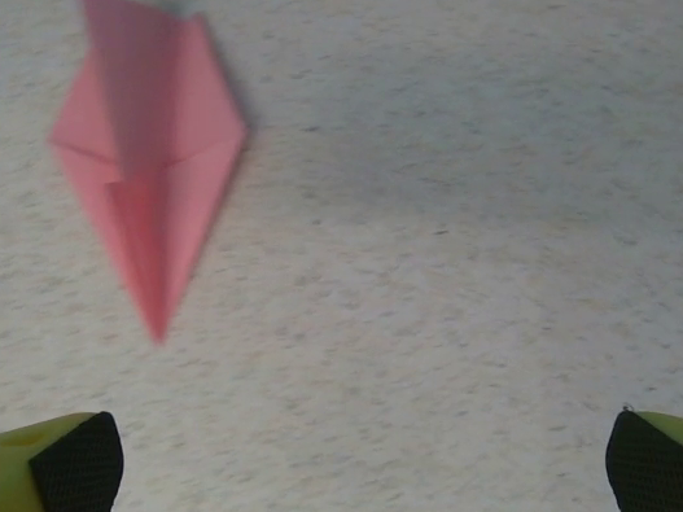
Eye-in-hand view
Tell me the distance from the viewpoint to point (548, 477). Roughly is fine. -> approximately 27 centimeters
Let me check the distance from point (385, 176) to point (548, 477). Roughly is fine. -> approximately 19 centimeters
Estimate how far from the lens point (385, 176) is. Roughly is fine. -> approximately 31 centimeters
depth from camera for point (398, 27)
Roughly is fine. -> approximately 33 centimeters
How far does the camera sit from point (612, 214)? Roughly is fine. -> approximately 30 centimeters
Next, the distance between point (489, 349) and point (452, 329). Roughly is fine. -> approximately 2 centimeters
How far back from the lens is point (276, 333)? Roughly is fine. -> approximately 29 centimeters
